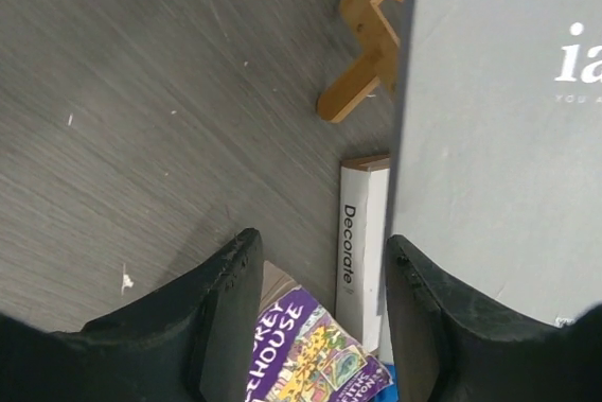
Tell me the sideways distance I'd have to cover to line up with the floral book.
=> Left by 1.0 cm.
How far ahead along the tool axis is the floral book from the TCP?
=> 4.4 cm.
